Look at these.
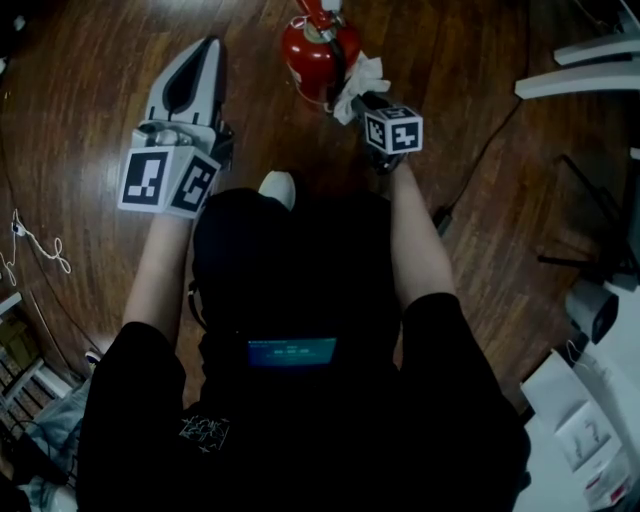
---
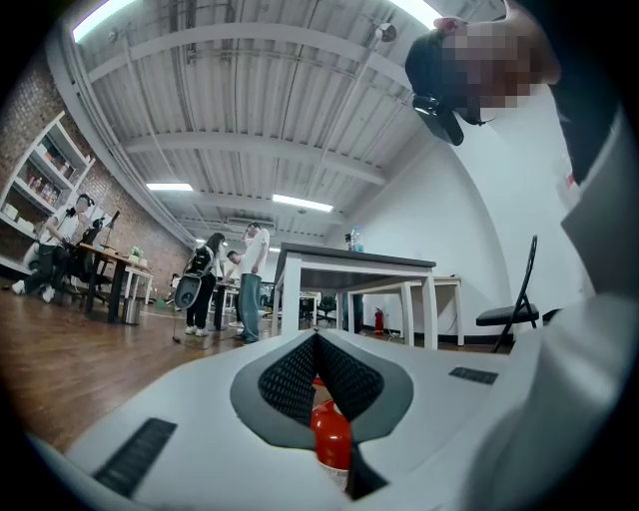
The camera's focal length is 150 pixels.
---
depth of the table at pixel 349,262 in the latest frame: 0.59m
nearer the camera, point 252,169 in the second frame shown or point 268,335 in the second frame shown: point 268,335 in the second frame shown
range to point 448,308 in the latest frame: 1.48m
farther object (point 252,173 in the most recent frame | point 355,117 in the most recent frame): point 252,173 in the most recent frame
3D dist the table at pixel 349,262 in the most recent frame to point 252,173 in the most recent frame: 3.26m
